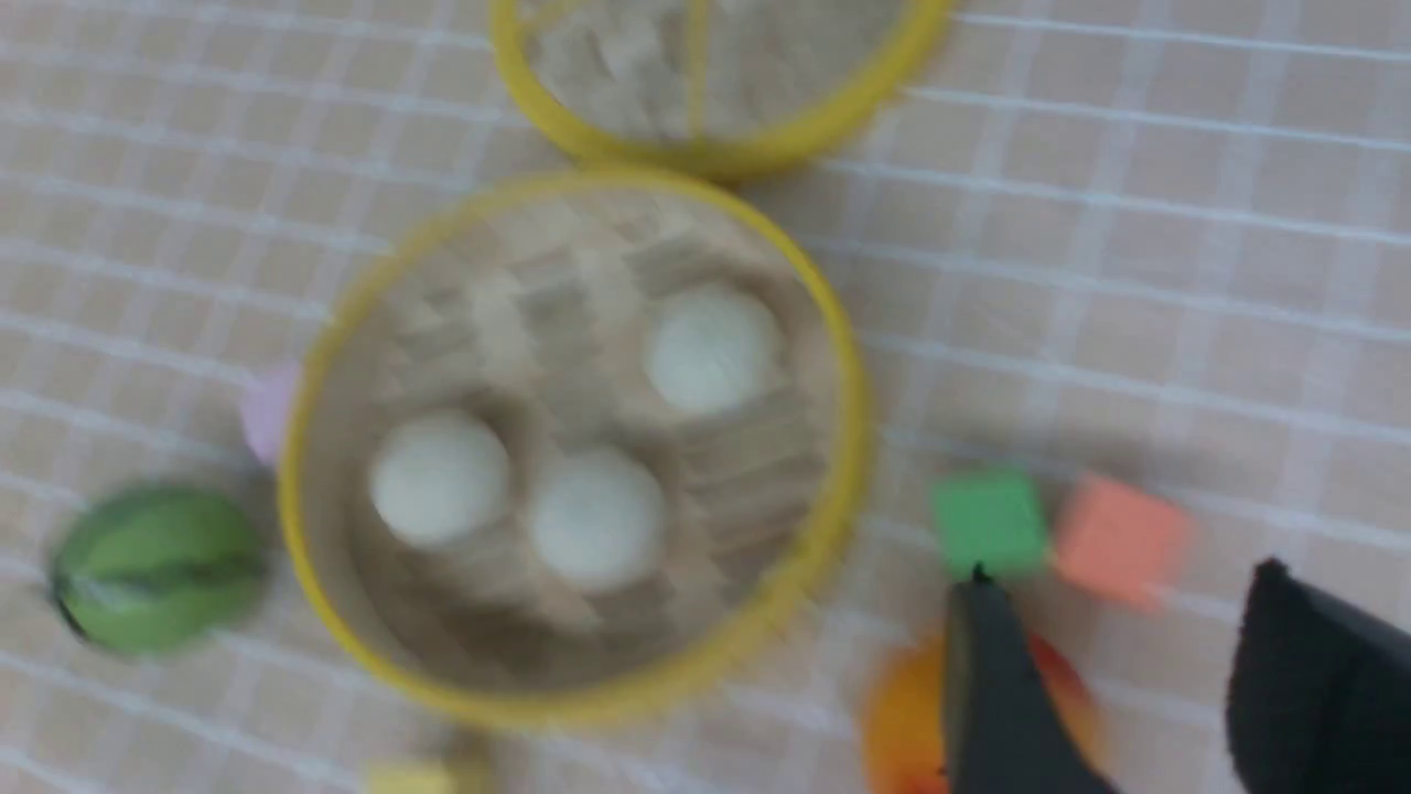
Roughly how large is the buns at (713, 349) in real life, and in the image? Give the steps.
Real size ≈ 5.1 cm
Endpoints: (713, 282), (713, 414)
Size in pixels = 414 - 282 = 132 px
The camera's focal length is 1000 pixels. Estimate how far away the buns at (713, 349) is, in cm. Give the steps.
Depth = focal length * real size / size in pixels = 1000 * 5.1 / 132 = 38.6 cm
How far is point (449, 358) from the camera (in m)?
0.43
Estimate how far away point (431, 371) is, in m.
0.42
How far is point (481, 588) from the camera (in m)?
0.40
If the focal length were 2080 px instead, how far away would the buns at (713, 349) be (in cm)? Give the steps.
Depth = focal length * real size / size in pixels = 2080 * 5.1 / 132 = 80.4 cm
